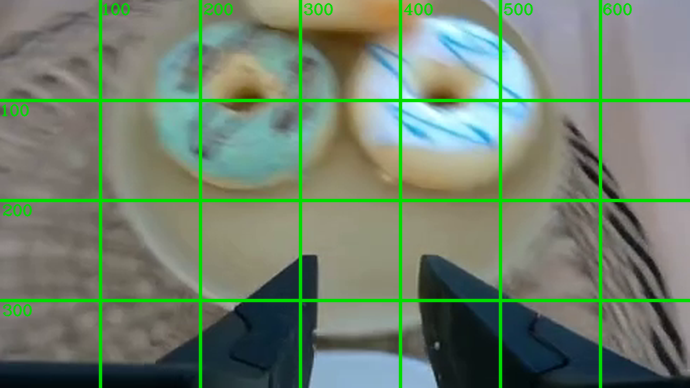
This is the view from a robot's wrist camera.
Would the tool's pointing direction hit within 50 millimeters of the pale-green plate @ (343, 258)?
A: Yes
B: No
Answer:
A: Yes
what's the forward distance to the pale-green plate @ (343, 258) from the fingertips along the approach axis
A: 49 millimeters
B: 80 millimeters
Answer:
B: 80 millimeters
